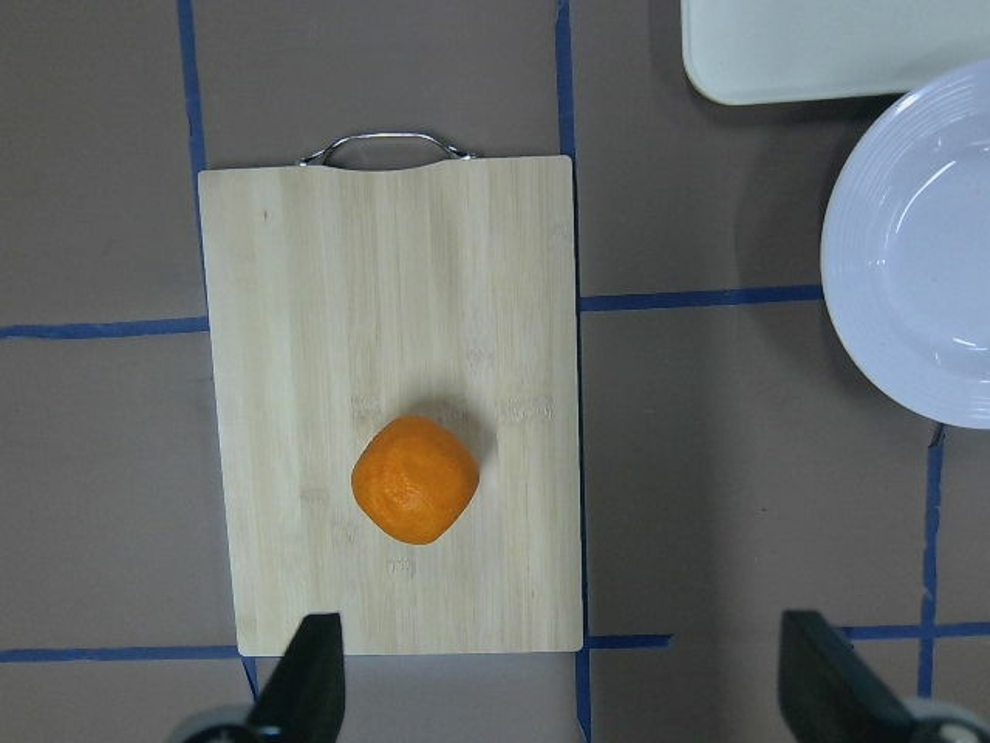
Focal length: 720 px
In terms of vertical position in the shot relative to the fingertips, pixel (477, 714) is further down.
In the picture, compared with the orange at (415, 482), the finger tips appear lower.
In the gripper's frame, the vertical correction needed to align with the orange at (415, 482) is 1.3 inches down.
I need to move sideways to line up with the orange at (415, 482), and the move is 2.4 inches left.
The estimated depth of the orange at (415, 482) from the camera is 16.4 inches.
